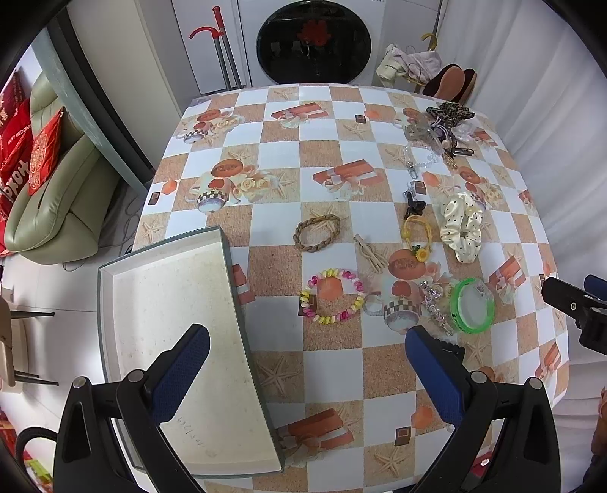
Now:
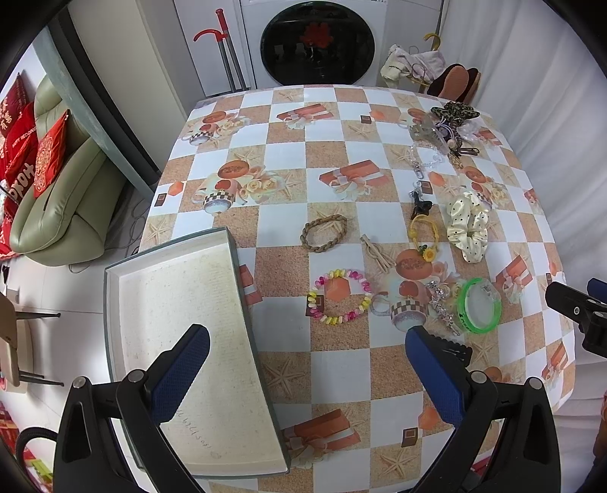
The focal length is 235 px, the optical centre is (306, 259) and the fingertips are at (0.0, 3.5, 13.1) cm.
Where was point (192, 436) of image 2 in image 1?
[187, 435]
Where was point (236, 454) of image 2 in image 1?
[231, 453]
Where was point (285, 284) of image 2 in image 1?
[278, 283]
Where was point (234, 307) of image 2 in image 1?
[227, 306]
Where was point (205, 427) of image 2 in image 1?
[199, 425]
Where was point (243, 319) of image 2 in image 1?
[236, 318]
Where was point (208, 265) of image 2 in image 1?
[201, 264]
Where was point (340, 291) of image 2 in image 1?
[333, 290]
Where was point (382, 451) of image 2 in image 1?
[376, 449]
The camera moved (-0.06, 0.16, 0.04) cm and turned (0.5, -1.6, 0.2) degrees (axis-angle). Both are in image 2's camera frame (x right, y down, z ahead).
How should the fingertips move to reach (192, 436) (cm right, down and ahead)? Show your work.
Same point in image 1: (187, 435)
Lens distortion: too large to triangulate
Depth ≈ 20.1 cm
Right of the camera ≈ -13.9 cm
Down from the camera ≈ 21.8 cm
From the fingertips = (right, down, depth) - fingertips = (-13.9, 21.8, 20.1) - (0.0, 3.5, 13.1) = (-13.9, 18.3, 7.0) cm
Would closing now pinch that exact spot? no
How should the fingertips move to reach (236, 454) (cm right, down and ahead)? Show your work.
Same point in image 1: (231, 453)
Lens distortion: too large to triangulate
Depth ≈ 19.6 cm
Right of the camera ≈ -8.2 cm
Down from the camera ≈ 23.1 cm
From the fingertips = (right, down, depth) - fingertips = (-8.2, 23.1, 19.6) - (0.0, 3.5, 13.1) = (-8.2, 19.6, 6.5) cm
Would closing now pinch that exact spot? no
